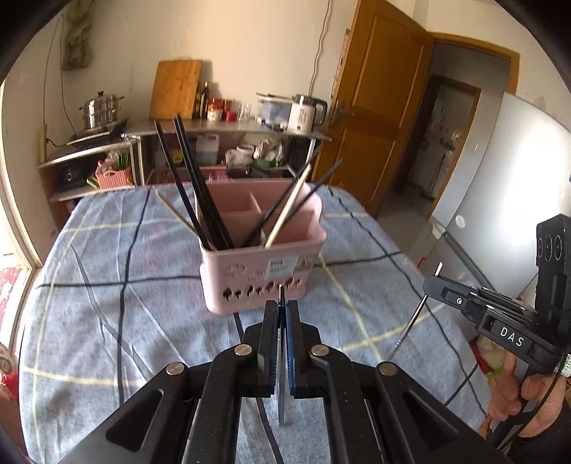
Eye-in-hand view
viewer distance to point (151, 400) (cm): 4.8
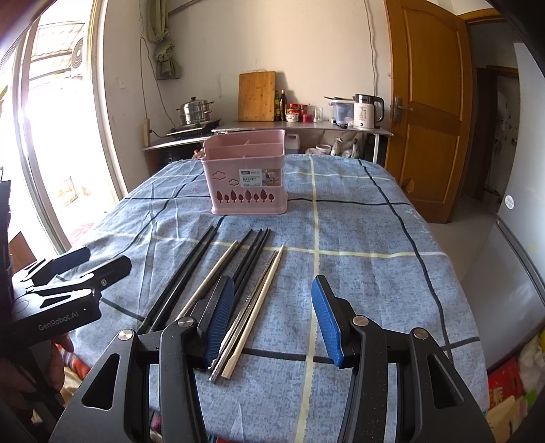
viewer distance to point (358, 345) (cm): 6.6
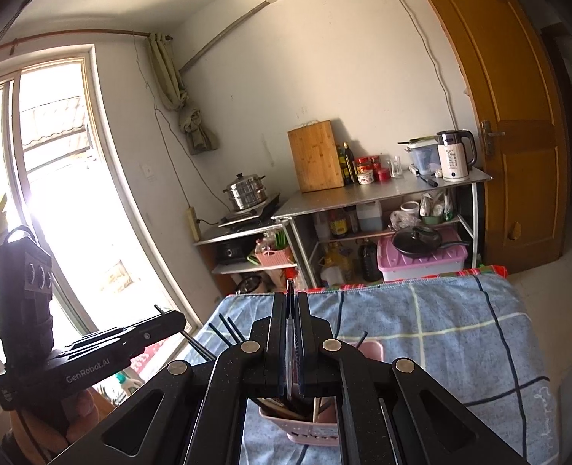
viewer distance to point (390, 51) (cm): 103.6
